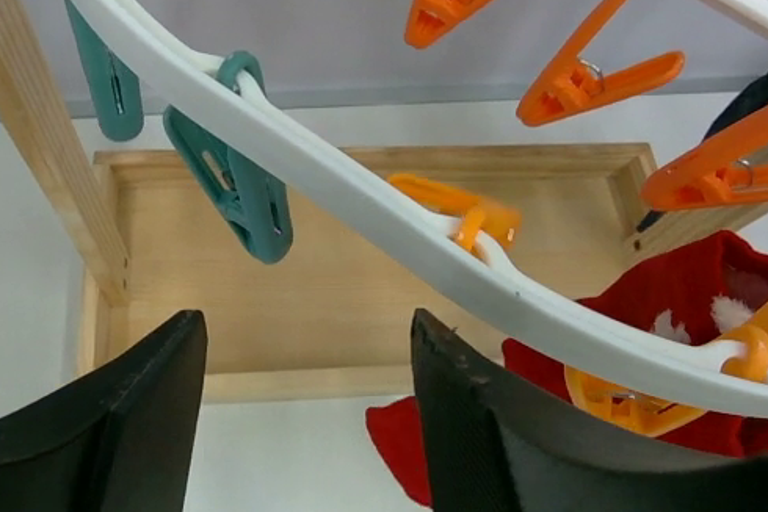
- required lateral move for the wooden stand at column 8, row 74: left
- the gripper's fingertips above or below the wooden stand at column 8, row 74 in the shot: below
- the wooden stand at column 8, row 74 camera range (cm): 27.9
